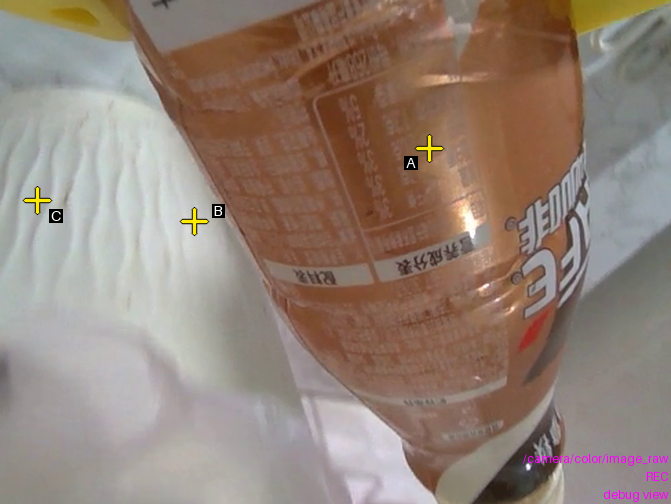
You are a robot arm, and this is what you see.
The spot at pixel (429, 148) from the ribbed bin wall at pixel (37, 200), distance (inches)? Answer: It comes to 8.6 inches.
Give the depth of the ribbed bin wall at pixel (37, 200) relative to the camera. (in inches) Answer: Roughly 9.2 inches.
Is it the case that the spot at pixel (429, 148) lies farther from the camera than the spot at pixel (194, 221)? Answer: no
